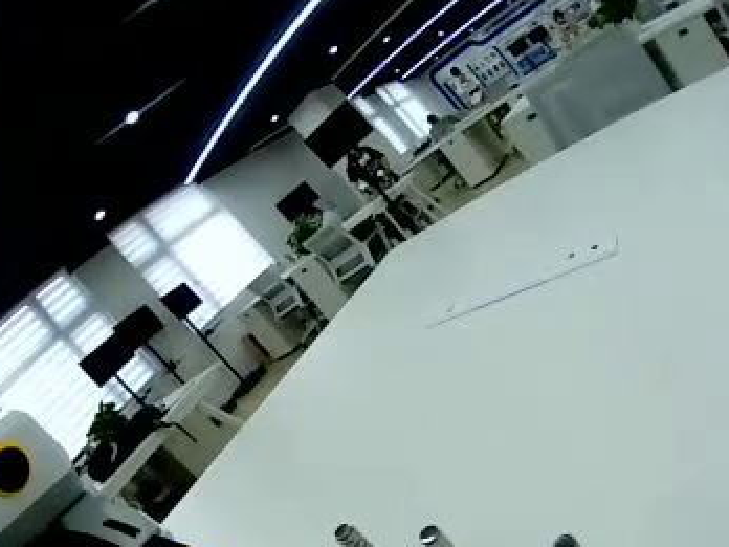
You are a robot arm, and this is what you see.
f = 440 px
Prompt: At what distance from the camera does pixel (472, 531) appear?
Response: 26 cm from the camera.

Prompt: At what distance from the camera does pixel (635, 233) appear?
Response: 44 cm from the camera.

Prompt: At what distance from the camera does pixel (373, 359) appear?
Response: 69 cm from the camera.

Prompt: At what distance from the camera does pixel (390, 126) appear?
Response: 642 cm from the camera.

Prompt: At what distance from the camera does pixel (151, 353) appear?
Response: 441 cm from the camera.

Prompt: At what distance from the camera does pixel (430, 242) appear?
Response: 112 cm from the camera.

